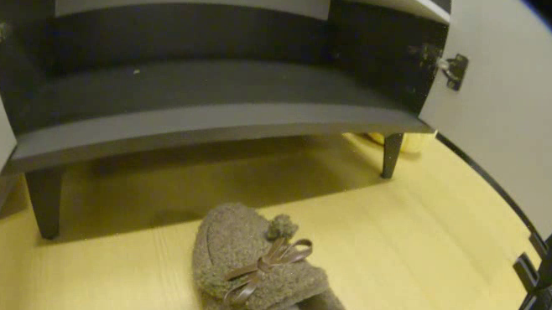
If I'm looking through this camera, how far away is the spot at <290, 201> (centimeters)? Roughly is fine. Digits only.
32
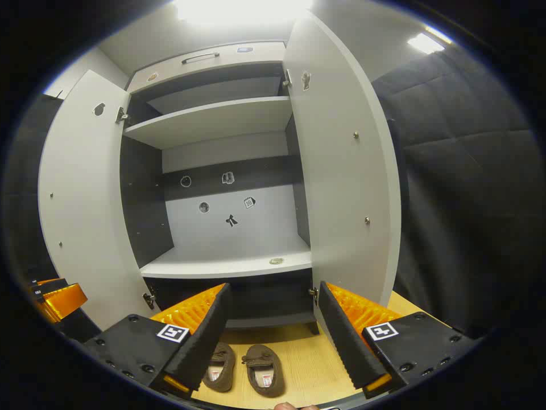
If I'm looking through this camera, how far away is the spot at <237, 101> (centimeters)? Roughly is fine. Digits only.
38
